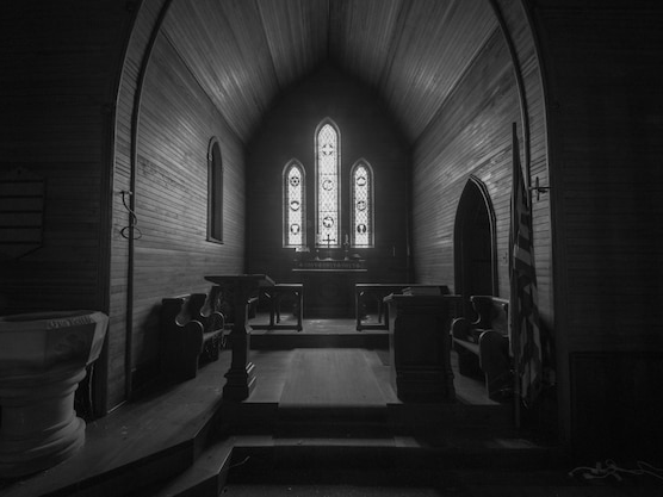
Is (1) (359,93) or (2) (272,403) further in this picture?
(1) (359,93)

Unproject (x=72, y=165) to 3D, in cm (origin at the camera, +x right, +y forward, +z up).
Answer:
(-247, 290, 80)

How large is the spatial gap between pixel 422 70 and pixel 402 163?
2.56 m

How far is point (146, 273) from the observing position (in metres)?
3.40

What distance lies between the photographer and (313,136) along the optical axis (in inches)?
312

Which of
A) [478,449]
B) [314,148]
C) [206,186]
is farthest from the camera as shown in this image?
[314,148]

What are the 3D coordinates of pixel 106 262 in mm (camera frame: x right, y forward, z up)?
(-2090, 2833, -132)

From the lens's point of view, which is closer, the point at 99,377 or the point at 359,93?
the point at 99,377

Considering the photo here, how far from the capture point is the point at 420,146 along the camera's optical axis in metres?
6.98

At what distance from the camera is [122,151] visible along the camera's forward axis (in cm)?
304

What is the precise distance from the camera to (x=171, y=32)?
3876 mm

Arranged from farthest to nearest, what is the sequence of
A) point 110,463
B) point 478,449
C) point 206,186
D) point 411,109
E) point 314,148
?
point 314,148, point 411,109, point 206,186, point 478,449, point 110,463

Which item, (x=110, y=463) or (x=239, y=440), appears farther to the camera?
(x=239, y=440)

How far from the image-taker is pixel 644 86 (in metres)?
2.74

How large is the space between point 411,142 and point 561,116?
16.3 feet

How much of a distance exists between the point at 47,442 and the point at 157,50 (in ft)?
13.6

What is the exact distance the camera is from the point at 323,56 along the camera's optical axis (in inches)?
308

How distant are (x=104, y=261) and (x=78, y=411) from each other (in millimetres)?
1341

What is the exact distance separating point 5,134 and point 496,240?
5323 millimetres

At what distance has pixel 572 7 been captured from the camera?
2808mm

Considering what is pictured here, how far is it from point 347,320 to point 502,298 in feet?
9.99

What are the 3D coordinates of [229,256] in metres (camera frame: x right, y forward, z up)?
(-2.16, 6.47, -0.17)

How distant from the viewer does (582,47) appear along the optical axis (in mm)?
2785
